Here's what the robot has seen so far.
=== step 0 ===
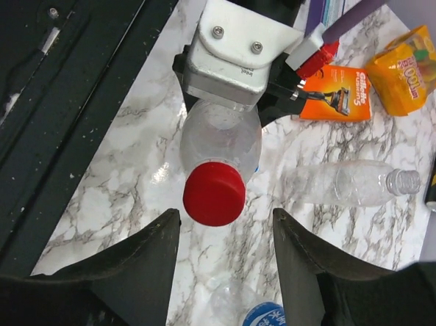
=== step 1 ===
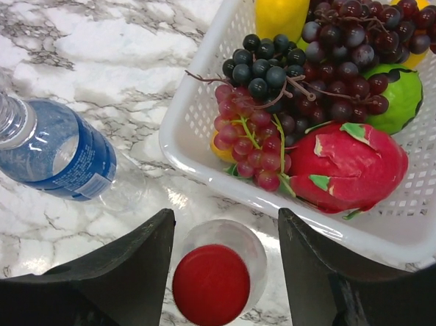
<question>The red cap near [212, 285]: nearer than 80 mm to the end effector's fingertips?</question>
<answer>Yes.</answer>
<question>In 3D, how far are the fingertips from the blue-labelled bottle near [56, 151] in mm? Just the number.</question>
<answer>123</answer>
